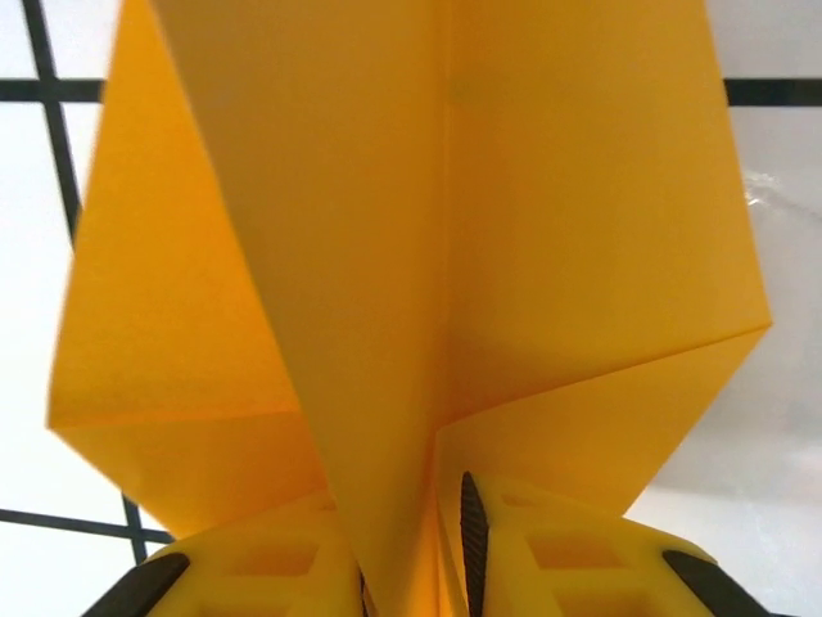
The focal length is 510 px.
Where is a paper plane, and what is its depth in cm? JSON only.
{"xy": [424, 257], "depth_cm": 7.8}
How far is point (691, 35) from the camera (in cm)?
7.3
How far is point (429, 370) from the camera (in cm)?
8.4
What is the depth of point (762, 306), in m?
0.084
